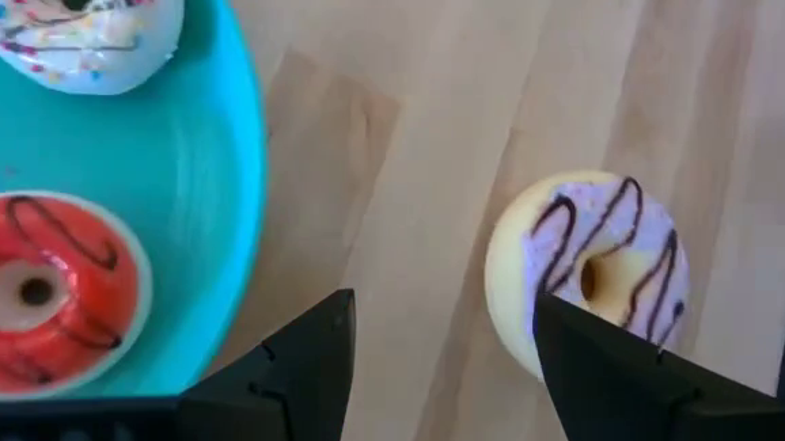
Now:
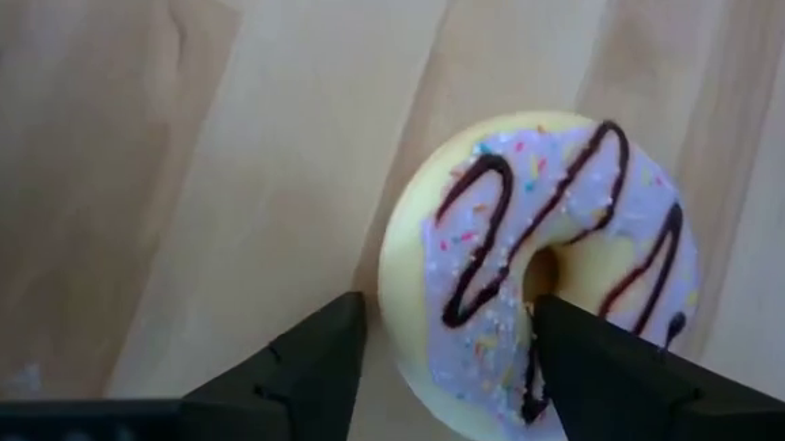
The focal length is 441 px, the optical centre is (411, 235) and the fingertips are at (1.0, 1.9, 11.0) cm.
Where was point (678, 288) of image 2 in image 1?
[677, 286]
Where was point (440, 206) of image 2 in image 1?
[534, 226]
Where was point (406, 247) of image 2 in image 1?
[512, 250]
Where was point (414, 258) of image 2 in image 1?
[518, 257]
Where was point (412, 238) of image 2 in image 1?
[516, 244]
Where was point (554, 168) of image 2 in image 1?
[599, 206]
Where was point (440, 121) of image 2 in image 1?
[519, 175]
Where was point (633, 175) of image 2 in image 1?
[646, 211]
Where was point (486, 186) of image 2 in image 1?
[560, 215]
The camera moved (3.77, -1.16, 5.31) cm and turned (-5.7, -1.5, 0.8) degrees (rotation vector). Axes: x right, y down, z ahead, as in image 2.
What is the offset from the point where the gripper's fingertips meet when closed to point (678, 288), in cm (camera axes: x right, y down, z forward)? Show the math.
Same point in image 1: (677, 286)
Lens distortion: small
Corrected for the turn = (677, 286) rotated by (5.7, 1.5, -0.8) degrees = (692, 239)
Shift in y = 239 - 288 = -49 px
Pixels from centre = 239 - 235 = 4 px
Depth = (focal length · move down - pixels from centre · move ahead) / shift = (441 · (-1.16) - 4 · 5.31) / (-49) = (-511.56 - 21.24) / (-49) = -532.8 / (-49) = 10.9 cm
Right of the camera = (x - centre x) · depth / focal length = (678 - 411) · 10.9 / 441 = 6.6 cm
Down from the camera = (y - centre y) · depth / focal length = (288 - 235) · 10.9 / 441 = 1.3 cm
Offset = (right, down, depth) - fingertips = (6.6, 1.3, 10.9) - (1.0, 1.9, 11.0) = (5.6, -0.6, -0.1) cm
Between the fingers? no
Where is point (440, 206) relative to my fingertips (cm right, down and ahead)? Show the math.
Same point in image 1: (534, 226)
Lens distortion: small
Corrected for the turn = (534, 226) rotated by (5.7, 1.5, -0.8) degrees = (547, 180)
Shift in x = 547 - 440 = 107 px
Pixels from centre = 547 - 411 = 136 px
Depth = (focal length · move right - pixels from centre · move ahead) / shift = (441 · 3.77 - 136 · 5.31) / 107 = (1662.57 - 722.16) / 107 = 940.41 / 107 = 8.8 cm
Right of the camera = (x - centre x) · depth / focal length = (440 - 411) · 8.8 / 441 = 0.6 cm
Down from the camera = (y - centre y) · depth / focal length = (206 - 235) · 8.8 / 441 = -0.6 cm
Offset = (right, down, depth) - fingertips = (0.6, -0.6, 8.8) - (1.0, 1.9, 11.0) = (-0.4, -2.5, -2.2) cm
Between the fingers? no
